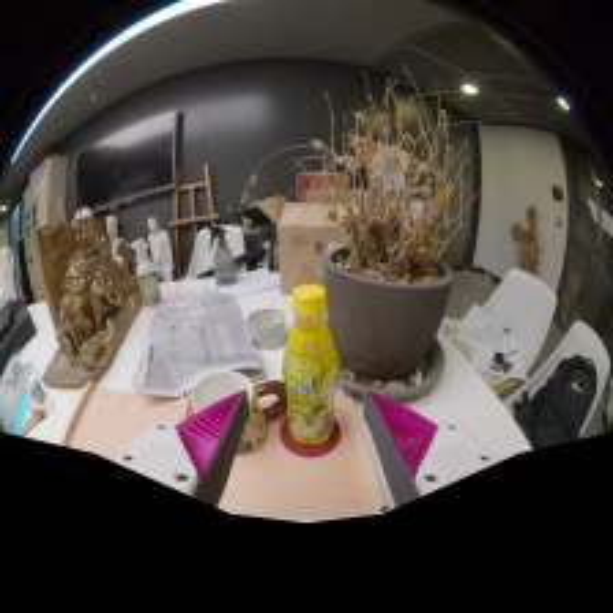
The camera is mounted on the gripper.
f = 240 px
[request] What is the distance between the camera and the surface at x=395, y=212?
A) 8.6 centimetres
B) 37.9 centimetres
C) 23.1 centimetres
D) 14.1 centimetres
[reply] B) 37.9 centimetres
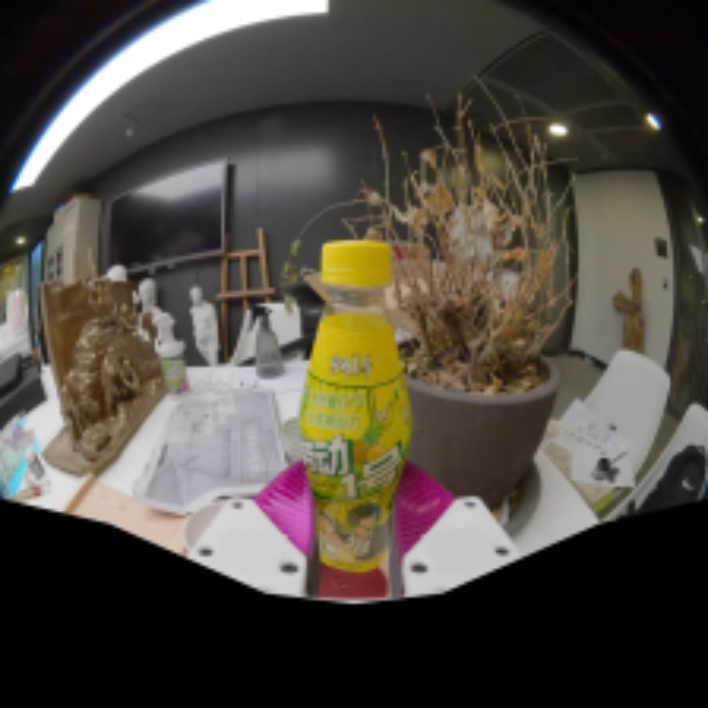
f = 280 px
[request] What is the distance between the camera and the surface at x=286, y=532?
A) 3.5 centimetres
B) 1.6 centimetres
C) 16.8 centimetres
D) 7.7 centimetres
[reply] D) 7.7 centimetres
